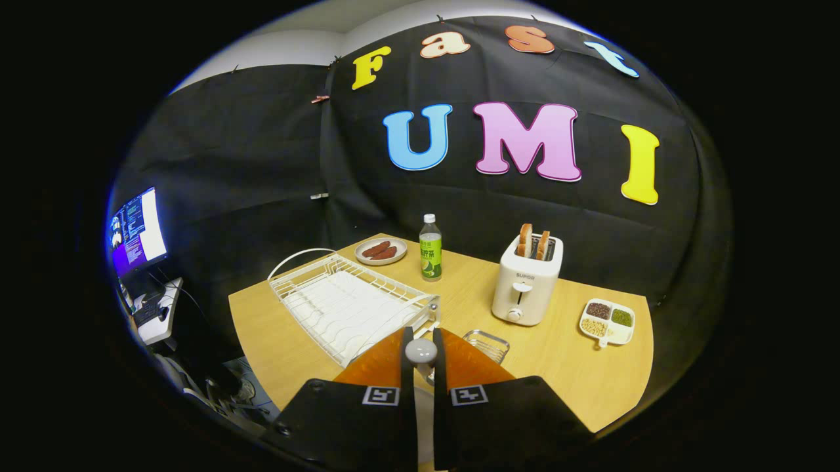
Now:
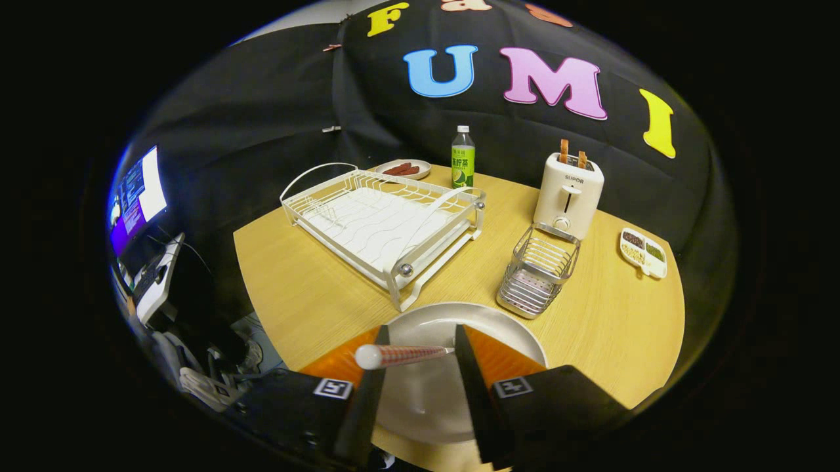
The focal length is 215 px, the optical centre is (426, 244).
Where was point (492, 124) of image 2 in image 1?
[465, 199]
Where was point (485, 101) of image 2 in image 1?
[459, 173]
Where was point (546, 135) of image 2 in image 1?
[516, 207]
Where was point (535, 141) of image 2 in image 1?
[506, 214]
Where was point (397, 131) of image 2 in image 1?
[379, 202]
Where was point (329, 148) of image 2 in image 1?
[318, 215]
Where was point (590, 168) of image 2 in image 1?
[551, 250]
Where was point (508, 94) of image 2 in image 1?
[480, 165]
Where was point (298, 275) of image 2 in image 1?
[285, 351]
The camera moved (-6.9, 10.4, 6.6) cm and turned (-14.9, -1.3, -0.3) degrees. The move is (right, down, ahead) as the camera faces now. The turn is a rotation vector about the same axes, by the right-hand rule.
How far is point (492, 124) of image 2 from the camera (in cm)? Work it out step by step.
Match in image 1: (465, 199)
Lens distortion: too large to triangulate
Estimated depth ≈ 59.4 cm
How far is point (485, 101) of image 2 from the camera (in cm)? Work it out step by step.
Match in image 1: (459, 173)
Lens distortion: too large to triangulate
Estimated depth ≈ 54.5 cm
